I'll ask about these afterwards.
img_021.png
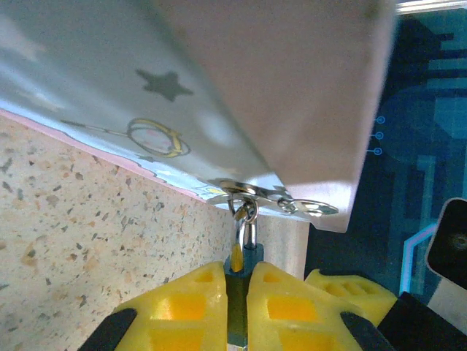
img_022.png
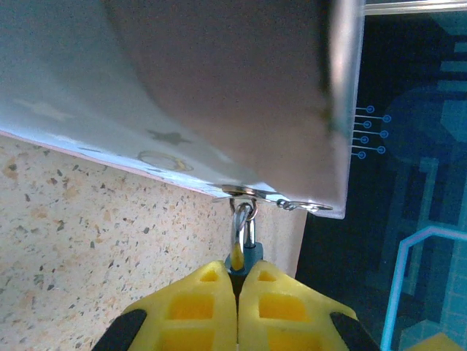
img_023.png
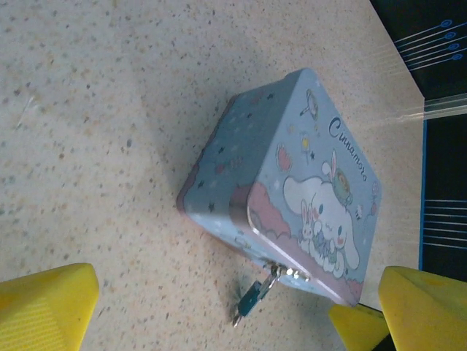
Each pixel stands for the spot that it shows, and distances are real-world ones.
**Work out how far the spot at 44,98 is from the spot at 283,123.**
About 0.140 meters.

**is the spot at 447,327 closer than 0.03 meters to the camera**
No.

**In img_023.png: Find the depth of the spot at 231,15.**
About 0.260 meters.

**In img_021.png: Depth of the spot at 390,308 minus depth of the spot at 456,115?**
About -0.454 meters.

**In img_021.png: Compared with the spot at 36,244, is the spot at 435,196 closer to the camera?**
No.

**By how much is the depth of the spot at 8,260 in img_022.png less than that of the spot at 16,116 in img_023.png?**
0.066 meters.

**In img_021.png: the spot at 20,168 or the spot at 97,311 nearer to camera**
The spot at 20,168.

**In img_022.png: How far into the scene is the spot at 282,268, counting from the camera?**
About 0.481 meters.

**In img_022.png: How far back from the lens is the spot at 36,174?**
About 0.085 meters.

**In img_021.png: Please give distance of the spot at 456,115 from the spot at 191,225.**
About 0.693 meters.

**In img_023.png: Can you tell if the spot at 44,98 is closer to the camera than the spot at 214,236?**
Yes.

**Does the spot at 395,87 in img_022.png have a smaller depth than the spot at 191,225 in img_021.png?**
No.

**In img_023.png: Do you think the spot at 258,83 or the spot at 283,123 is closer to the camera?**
The spot at 283,123.

